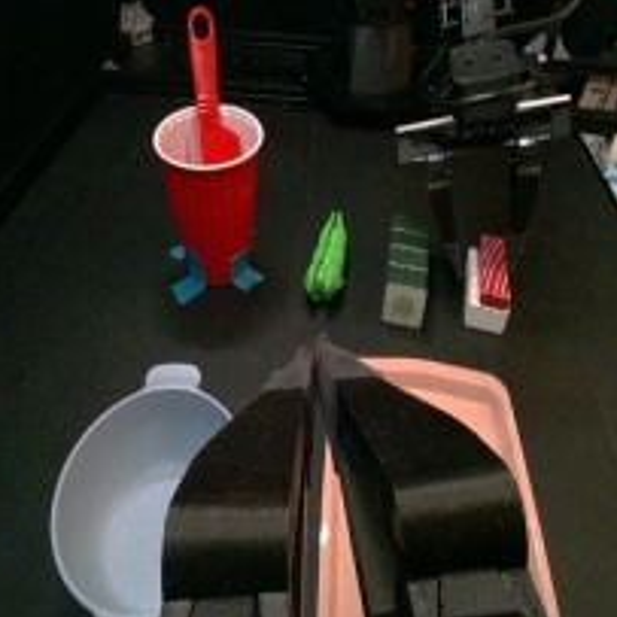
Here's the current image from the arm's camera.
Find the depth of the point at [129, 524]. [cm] 33 cm.
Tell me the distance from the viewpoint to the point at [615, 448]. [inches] 15 in.
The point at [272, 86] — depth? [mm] 756 mm.
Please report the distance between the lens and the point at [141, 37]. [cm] 84 cm.
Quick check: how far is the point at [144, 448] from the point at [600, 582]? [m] 0.32 m.
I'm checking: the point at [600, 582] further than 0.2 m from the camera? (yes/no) Yes.
